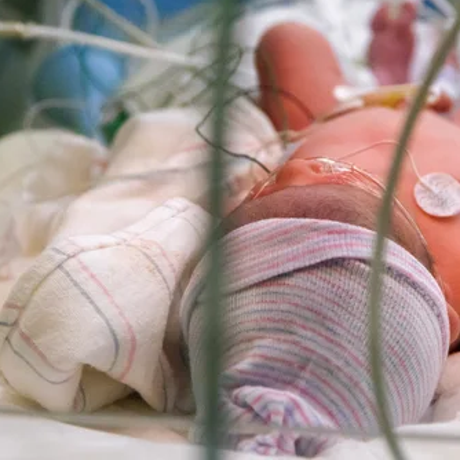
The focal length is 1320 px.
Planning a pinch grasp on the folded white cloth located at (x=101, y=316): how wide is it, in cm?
~11.2 cm
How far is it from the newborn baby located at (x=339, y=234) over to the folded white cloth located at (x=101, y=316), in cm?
~10.8 cm
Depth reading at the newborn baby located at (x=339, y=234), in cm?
~56.4 cm
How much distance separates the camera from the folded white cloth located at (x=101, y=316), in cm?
~56.7 cm
